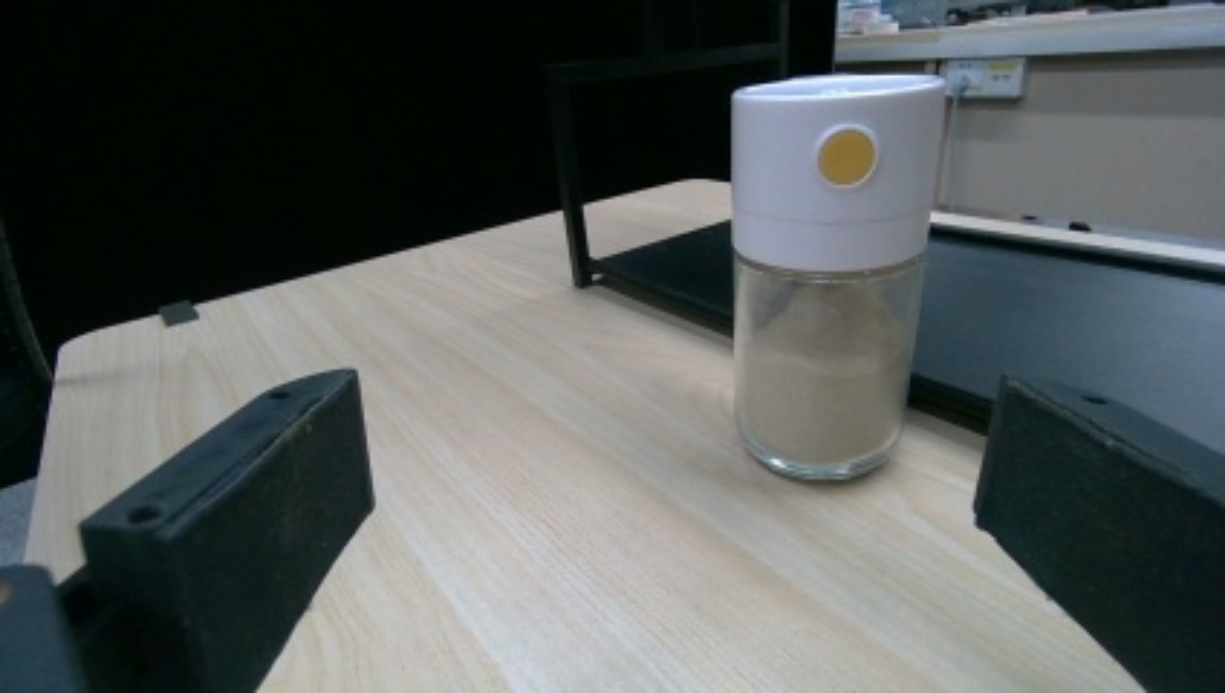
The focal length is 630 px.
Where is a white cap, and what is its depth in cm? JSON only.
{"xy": [819, 215], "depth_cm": 17.9}
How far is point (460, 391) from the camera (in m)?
0.30
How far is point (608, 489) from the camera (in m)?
0.22
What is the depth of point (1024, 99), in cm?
131.2
